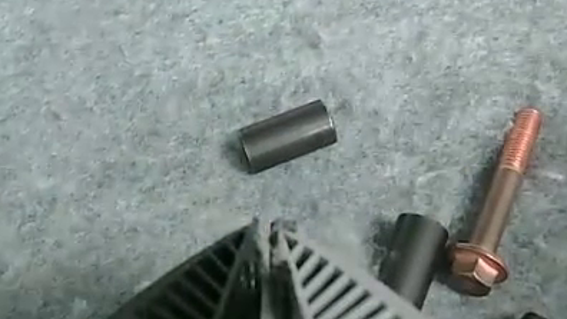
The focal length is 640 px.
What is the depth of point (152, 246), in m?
0.224
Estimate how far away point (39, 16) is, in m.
0.289
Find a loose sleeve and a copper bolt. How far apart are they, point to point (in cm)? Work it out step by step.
Loose sleeve: pixel (287, 136), depth ≈ 22.7 cm
Copper bolt: pixel (500, 182), depth ≈ 21.7 cm
Offset across the image ≈ 7.3 cm
Depth offset = 22.7 − 21.7 = 1.0 cm
Straight-line distance = √(offset across the image² + depth offset²) = √(7.3² + 1.0²) = 7.4 cm
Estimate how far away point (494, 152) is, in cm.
23.1
